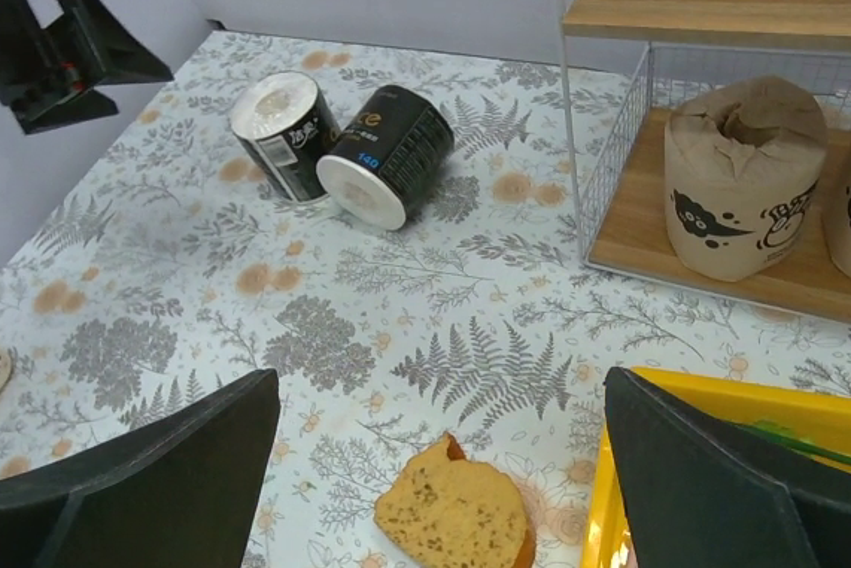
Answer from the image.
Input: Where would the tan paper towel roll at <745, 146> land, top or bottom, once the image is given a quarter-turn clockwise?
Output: bottom
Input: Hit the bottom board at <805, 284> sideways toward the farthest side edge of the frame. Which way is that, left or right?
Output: left
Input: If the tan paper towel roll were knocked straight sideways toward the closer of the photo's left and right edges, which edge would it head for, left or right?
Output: right
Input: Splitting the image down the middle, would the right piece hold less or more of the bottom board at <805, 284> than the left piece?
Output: more
